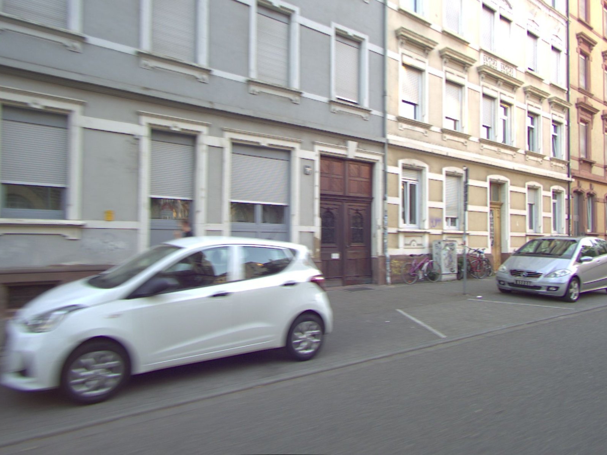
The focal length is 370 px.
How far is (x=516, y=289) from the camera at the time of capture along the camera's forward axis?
1074cm

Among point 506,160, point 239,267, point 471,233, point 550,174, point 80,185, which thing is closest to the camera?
point 239,267

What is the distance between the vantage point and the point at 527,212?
18.4 metres

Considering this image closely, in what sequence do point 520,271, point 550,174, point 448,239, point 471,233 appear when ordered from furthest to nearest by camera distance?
point 550,174 → point 471,233 → point 448,239 → point 520,271

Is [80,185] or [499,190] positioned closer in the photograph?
[80,185]

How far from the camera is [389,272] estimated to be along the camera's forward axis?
1212 centimetres

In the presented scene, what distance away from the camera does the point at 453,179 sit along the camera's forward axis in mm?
14740

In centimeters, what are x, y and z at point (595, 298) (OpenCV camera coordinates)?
(738, 172, 984)

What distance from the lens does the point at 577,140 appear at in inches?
841

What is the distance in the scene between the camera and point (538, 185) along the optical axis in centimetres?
1820

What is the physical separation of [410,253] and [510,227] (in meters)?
7.24

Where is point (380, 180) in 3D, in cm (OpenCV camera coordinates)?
(243, -144, 1208)

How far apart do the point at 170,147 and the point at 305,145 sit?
3.67 metres

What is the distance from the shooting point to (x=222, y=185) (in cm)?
894

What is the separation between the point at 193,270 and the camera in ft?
17.4

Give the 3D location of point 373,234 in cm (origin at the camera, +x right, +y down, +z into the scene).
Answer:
(219, 23, 1193)

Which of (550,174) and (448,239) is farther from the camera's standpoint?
(550,174)

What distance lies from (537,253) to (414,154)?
4854 millimetres

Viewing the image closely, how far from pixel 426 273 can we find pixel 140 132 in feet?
32.6

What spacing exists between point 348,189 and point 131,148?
6.30 metres

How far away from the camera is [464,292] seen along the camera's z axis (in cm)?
1028

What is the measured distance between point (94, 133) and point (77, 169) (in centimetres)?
78

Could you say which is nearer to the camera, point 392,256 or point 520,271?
point 520,271
